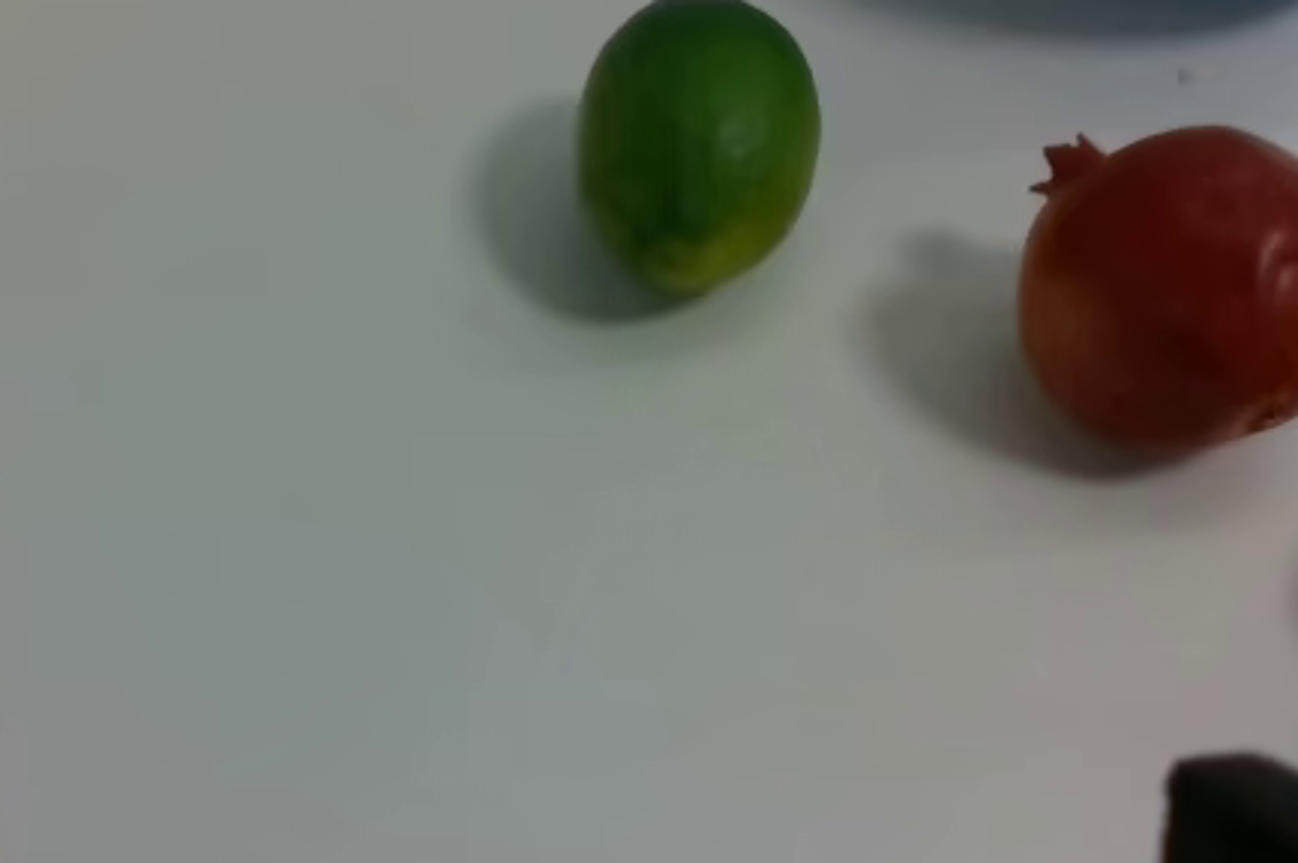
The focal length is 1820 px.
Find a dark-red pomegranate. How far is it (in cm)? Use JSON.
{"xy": [1194, 262], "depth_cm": 39.5}
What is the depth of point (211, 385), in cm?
46.8
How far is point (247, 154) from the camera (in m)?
0.53
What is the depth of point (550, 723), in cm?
40.0
